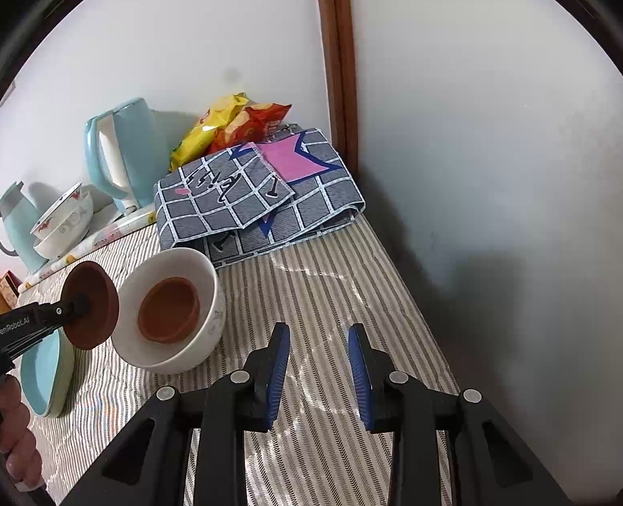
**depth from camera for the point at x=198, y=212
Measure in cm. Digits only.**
28.1

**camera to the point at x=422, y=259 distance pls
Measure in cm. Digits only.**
41.2

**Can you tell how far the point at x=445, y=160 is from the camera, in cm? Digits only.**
27.2

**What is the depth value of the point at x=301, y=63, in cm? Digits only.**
41.6

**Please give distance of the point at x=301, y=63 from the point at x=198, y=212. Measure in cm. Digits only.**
39.8

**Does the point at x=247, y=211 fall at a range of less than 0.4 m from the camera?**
Yes.

